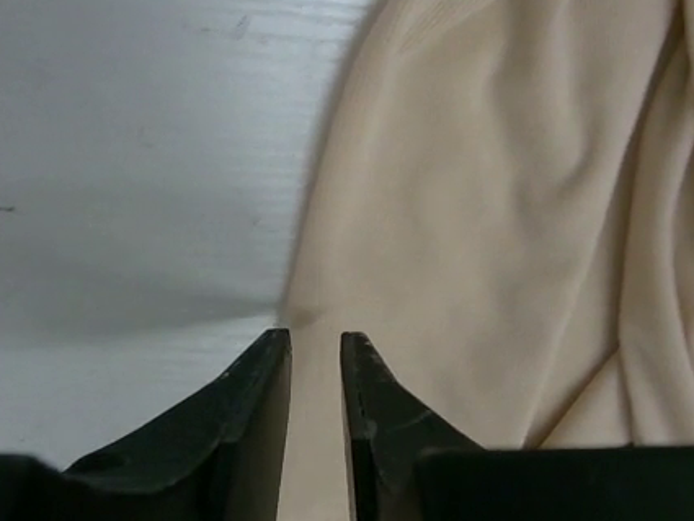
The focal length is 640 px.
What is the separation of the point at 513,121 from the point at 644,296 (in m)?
0.064

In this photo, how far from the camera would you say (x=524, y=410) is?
0.182m

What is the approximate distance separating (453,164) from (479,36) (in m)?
0.030

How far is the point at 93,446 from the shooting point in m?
0.164

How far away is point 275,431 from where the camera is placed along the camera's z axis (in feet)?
0.419

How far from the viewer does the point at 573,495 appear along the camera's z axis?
1.28 inches

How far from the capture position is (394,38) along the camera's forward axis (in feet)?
0.478

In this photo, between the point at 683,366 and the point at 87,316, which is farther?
the point at 683,366

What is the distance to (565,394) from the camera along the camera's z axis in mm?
186

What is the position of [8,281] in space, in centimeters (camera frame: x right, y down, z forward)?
(-7.7, 0.5, 14.4)

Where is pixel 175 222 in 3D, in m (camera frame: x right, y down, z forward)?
(-0.040, -0.009, 0.149)

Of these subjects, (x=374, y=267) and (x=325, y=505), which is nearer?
(x=374, y=267)

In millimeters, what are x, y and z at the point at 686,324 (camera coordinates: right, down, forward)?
(100, 19, 186)

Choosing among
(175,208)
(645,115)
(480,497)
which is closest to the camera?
(480,497)

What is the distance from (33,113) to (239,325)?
2.63 inches

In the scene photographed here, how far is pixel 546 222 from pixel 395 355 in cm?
5.3

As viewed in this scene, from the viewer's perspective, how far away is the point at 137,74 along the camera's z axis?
0.137 m

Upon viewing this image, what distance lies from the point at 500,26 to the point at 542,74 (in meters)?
0.016

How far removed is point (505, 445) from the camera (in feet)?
0.601

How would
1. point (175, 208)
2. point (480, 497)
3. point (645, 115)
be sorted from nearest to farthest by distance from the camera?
point (480, 497) < point (175, 208) < point (645, 115)

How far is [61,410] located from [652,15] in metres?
0.176

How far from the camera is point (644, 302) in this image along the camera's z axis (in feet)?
0.583
